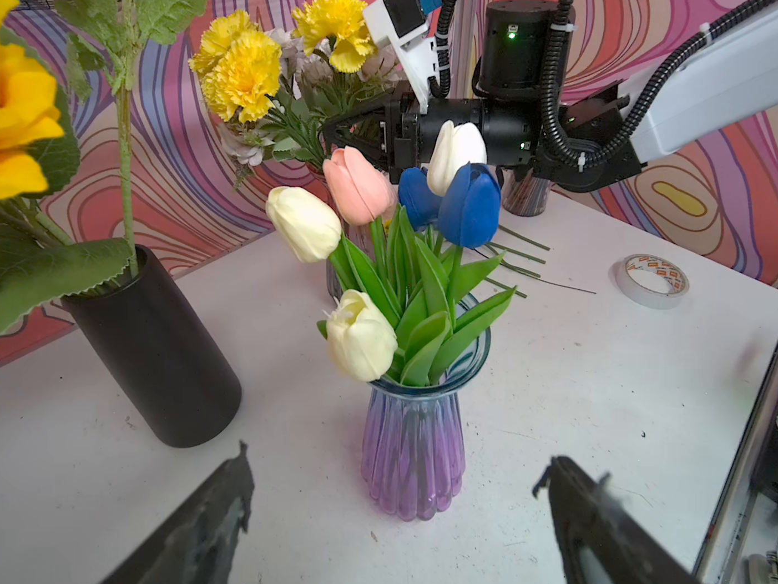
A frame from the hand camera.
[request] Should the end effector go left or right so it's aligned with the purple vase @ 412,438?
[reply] right
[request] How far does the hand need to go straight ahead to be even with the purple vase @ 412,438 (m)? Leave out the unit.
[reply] 0.136
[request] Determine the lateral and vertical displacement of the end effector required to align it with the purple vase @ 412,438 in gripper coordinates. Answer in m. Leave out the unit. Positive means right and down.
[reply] 0.014, 0.147
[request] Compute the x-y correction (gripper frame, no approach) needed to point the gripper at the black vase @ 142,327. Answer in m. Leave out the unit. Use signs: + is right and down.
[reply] -0.214, 0.095
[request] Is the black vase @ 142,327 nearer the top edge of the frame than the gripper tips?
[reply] yes
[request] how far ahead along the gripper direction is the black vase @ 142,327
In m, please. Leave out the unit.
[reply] 0.199
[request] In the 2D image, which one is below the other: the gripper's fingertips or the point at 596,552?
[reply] the point at 596,552
